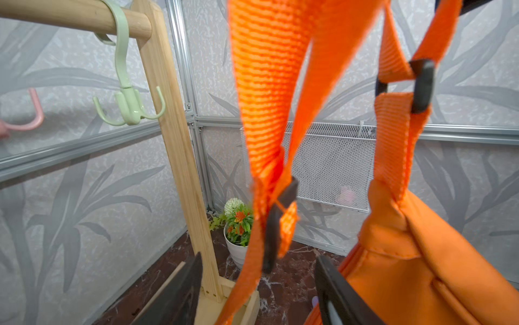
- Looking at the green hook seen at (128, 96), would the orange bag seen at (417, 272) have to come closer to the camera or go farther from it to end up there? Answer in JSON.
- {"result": "farther"}
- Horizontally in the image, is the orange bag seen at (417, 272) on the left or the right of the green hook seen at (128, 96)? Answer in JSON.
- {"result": "right"}
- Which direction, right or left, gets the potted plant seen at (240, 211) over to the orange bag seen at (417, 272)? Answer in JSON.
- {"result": "right"}
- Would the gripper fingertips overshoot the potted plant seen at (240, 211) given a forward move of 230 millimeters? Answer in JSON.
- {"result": false}
